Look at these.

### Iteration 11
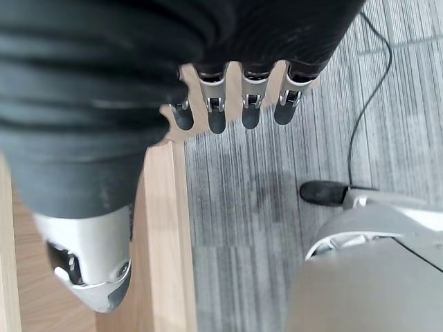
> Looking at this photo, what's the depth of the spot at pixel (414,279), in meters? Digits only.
0.12

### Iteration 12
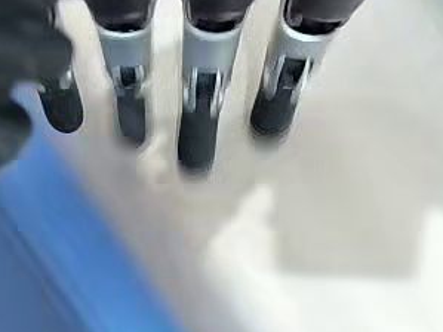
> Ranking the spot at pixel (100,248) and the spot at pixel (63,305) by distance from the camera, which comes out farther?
spot at pixel (100,248)
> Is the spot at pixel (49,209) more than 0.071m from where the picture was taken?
Yep.
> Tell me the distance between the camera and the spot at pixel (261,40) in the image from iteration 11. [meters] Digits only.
0.07
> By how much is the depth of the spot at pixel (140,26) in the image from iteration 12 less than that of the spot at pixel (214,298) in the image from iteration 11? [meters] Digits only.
0.55
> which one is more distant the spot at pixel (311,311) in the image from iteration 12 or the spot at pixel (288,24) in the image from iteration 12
spot at pixel (311,311) in the image from iteration 12
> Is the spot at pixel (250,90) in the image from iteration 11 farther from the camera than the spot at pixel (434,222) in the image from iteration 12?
Nope.
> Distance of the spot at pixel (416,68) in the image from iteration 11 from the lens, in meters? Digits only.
0.51
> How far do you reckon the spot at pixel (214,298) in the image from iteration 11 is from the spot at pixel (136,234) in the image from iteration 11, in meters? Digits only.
0.31
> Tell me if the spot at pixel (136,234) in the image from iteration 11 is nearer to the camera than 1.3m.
Yep.
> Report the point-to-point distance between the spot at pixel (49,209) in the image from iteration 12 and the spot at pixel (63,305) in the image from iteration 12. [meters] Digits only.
0.03
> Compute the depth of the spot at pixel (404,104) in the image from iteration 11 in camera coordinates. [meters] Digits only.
0.52
